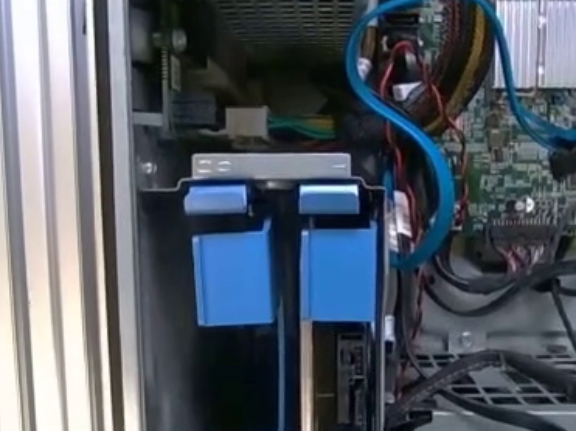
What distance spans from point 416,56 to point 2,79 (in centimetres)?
21.6

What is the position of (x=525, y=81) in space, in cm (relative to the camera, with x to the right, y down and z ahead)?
(11.3, -6.4, 29.2)

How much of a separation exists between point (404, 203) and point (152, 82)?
4.58 inches

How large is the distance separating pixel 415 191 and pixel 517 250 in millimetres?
82

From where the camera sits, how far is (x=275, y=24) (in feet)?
0.746

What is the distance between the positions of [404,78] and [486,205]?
0.079 meters

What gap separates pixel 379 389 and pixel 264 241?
0.055 m

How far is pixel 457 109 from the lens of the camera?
9.75 inches

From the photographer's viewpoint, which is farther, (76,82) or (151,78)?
(76,82)

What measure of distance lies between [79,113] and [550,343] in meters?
0.275

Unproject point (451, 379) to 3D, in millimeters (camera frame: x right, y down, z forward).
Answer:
(69, 70, 253)

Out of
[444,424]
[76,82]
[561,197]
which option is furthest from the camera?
[76,82]

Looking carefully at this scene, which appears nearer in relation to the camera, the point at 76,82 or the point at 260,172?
the point at 260,172

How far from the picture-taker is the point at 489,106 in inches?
11.73

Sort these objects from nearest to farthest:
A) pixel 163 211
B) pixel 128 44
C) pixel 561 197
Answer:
1. pixel 128 44
2. pixel 163 211
3. pixel 561 197

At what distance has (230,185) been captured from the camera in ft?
0.570

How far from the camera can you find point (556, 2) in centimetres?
29.0

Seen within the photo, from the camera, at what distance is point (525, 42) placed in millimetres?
291

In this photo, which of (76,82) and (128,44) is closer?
(128,44)

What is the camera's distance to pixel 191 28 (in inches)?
7.87

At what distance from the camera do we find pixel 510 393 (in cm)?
24.4

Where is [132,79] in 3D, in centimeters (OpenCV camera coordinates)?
(-4.1, -3.6, 16.7)

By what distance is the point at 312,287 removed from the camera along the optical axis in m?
0.171
